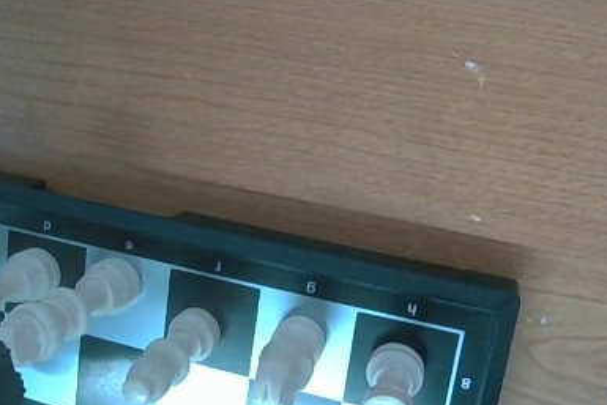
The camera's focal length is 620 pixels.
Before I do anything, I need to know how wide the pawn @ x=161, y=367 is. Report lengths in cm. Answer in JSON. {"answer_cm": 1.4}
